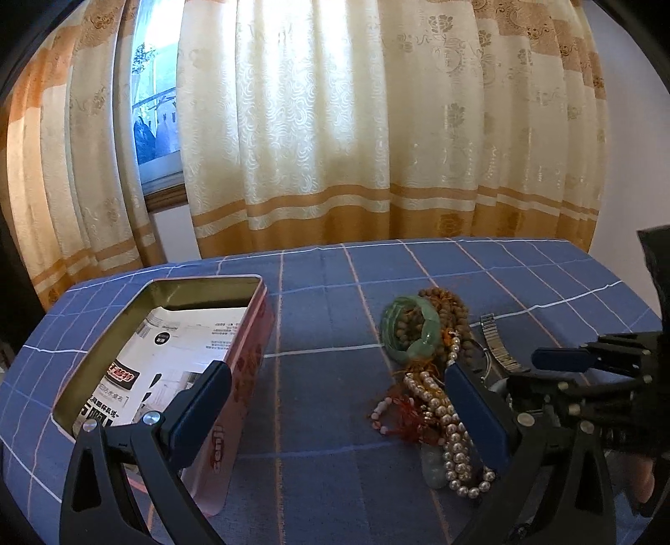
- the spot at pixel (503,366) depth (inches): 7.1
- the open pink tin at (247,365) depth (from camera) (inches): 6.9
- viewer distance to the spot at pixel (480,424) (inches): 2.7
